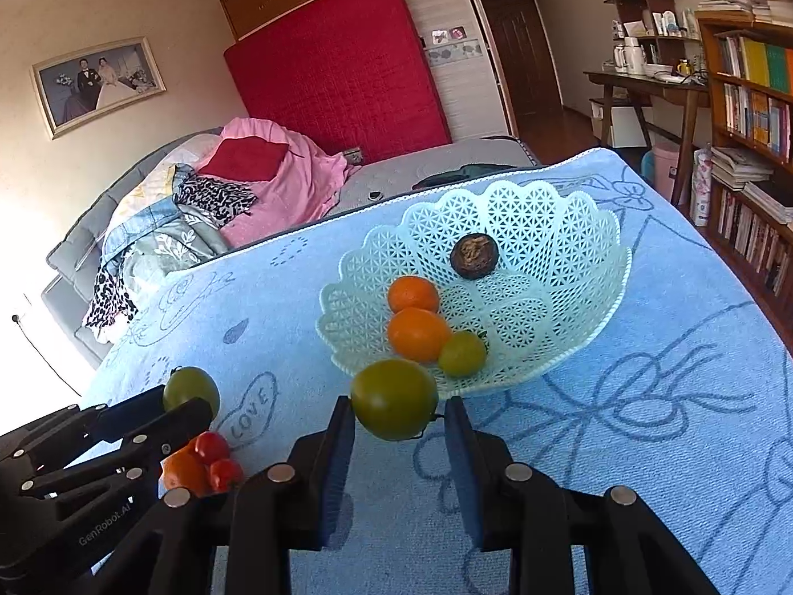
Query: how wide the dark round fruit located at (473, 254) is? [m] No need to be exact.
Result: 0.04 meters.
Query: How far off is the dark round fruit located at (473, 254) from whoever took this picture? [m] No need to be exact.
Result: 0.28 meters.
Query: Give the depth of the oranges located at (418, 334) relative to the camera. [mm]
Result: 229 millimeters.
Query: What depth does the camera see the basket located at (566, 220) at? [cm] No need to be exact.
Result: 24 centimeters.
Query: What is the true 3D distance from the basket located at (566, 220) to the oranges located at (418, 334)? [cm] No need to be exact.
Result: 15 centimeters.
